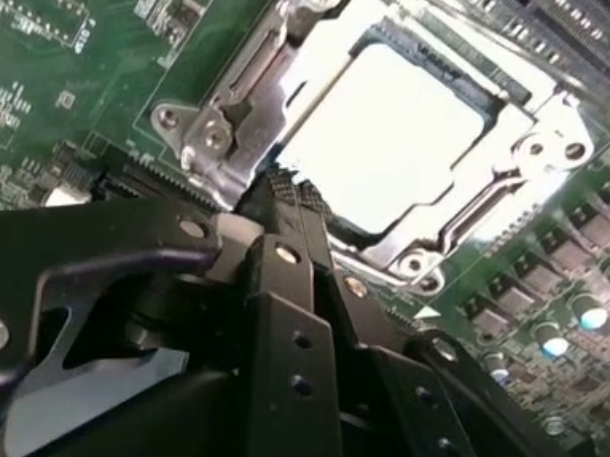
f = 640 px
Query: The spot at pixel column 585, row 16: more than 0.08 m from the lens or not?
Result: Yes
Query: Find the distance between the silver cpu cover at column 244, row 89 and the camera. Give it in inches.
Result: 6.2
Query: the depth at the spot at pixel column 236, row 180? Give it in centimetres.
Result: 17.3
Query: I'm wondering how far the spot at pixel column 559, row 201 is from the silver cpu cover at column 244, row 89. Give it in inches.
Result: 3.7
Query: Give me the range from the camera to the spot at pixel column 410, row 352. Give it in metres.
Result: 0.118
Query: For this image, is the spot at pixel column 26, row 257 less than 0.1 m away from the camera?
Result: Yes
